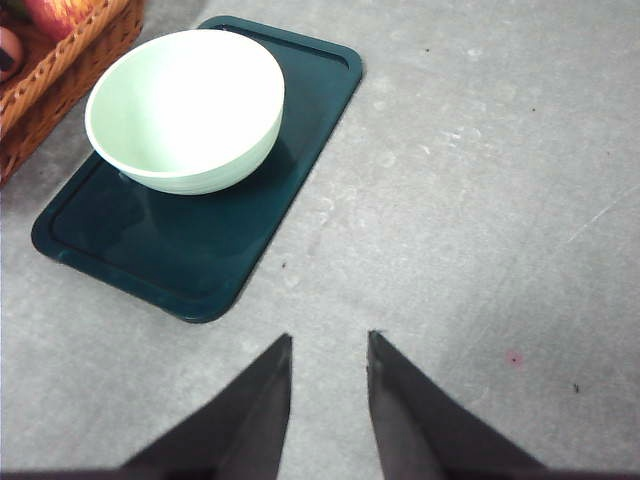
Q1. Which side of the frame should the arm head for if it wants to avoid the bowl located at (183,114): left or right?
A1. right

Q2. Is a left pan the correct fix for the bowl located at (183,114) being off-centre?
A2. yes

